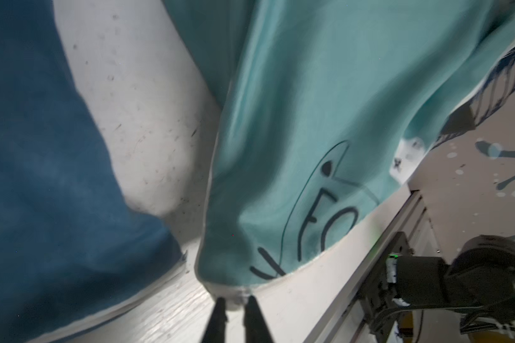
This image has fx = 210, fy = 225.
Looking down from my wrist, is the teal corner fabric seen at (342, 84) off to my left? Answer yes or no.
No.
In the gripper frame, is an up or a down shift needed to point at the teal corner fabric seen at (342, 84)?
Up.
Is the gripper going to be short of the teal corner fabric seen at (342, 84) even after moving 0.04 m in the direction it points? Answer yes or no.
Yes.
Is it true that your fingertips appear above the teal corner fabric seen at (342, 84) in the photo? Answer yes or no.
No.
